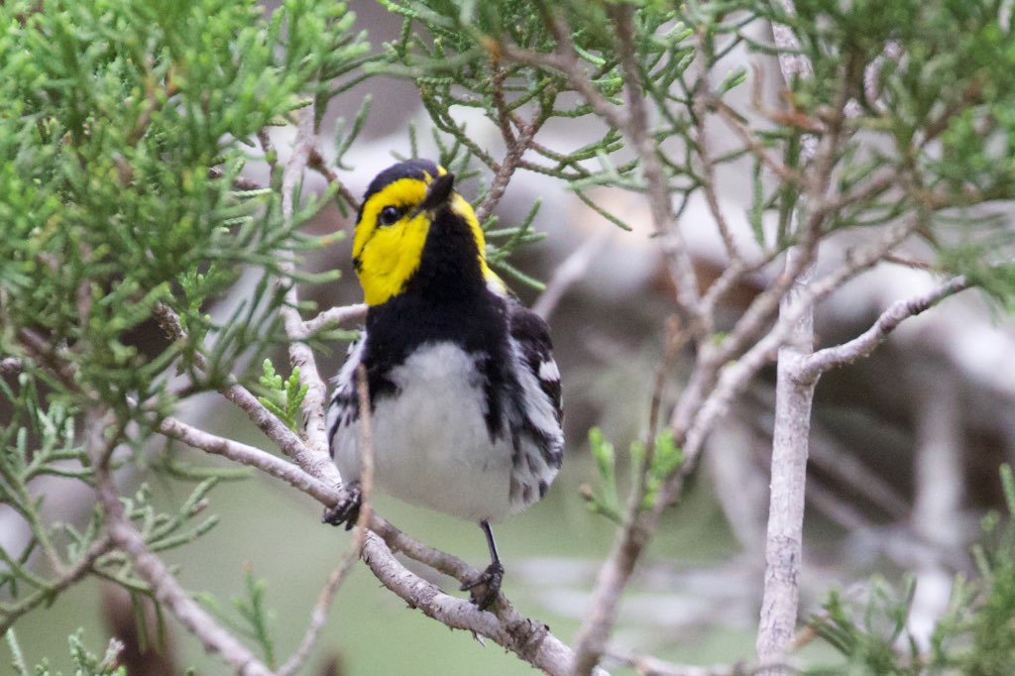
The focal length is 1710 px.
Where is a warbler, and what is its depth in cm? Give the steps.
Position in the image: (442, 367)
Edges: (403, 163), (489, 604)
Size in the image = sqrt((489 - 403)**2 + (604 - 163)**2) = 449 px
True size ~ 9.5 cm
Depth = focal length * true size / size in the image = 1710 * 9.5 / 449 = 36.2 cm
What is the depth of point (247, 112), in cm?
26.0
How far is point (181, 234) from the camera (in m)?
0.257
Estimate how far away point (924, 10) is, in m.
0.246
